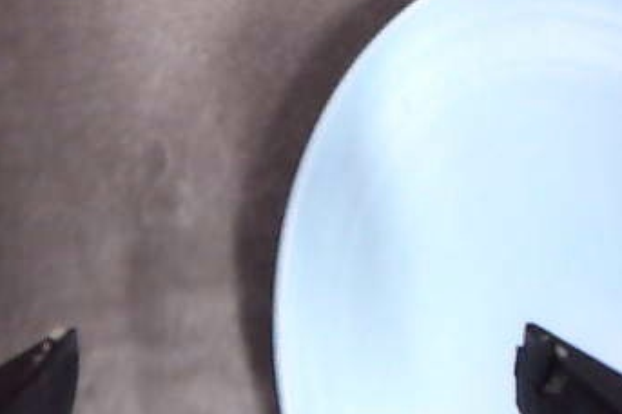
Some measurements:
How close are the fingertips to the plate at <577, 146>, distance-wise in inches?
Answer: Approximately 5.6 inches
